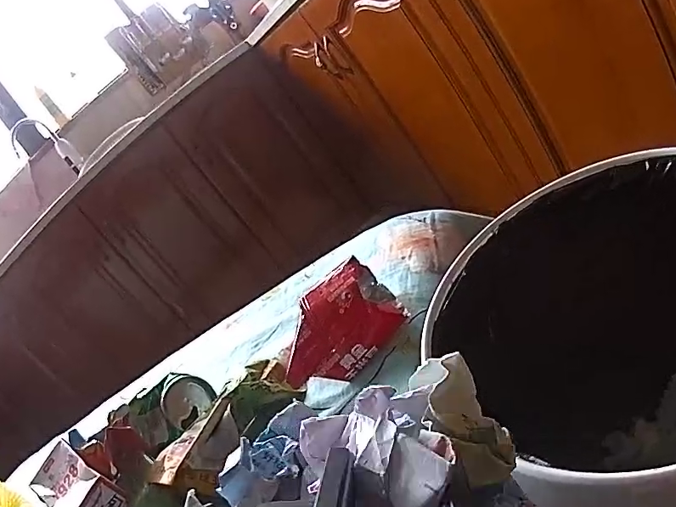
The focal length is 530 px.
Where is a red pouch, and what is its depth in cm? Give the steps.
Location: (351, 315)
Endpoints: (286, 379), (380, 284)
Size in the image = √((380 - 286)² + (379 - 284)²) = 134 px
True size ≈ 8.1 cm
Depth = focal length × true size / size in the image = 530 × 8.1 / 134 = 32.0 cm
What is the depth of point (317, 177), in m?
1.601
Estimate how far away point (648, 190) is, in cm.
26.4
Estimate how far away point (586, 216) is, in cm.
28.4
